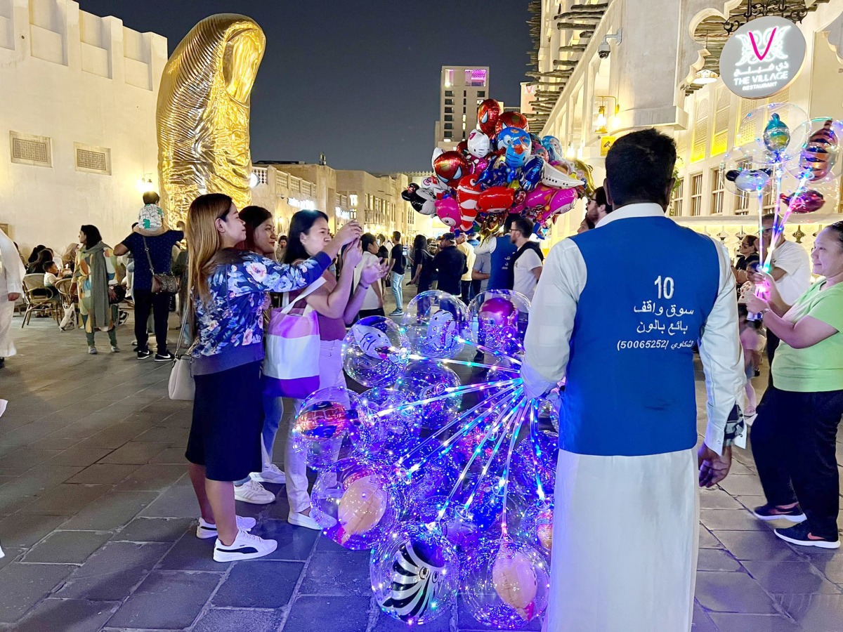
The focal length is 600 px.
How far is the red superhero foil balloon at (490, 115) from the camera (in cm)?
489.8
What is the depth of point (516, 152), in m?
4.469
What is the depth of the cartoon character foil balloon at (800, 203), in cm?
414.1
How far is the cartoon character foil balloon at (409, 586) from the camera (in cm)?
220.5
